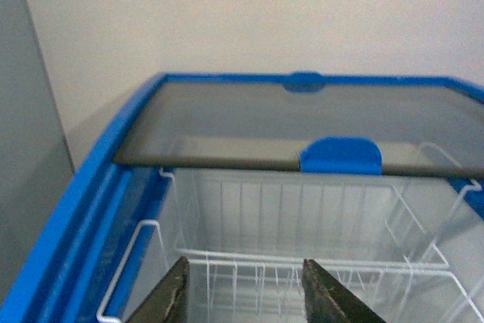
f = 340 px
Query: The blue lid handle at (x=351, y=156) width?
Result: The span of the blue lid handle at (x=351, y=156) from edge to edge is 4 cm.
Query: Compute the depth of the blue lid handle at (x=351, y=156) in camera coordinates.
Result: The z-distance from the camera to the blue lid handle at (x=351, y=156) is 33 cm.
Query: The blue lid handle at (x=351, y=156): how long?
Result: Tip to tip, the blue lid handle at (x=351, y=156) measures about 8 cm.
